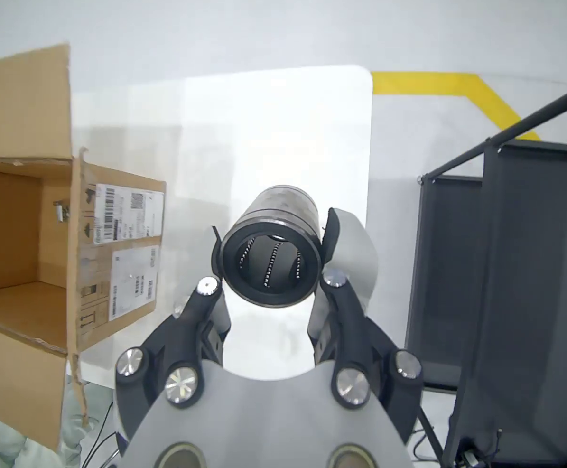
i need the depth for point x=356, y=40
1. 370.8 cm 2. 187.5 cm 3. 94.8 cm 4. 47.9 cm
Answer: 3
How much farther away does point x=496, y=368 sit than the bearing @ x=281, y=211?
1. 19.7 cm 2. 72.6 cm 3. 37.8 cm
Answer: 3
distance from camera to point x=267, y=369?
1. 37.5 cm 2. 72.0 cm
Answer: 1
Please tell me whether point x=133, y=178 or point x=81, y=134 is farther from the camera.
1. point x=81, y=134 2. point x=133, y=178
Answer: 1
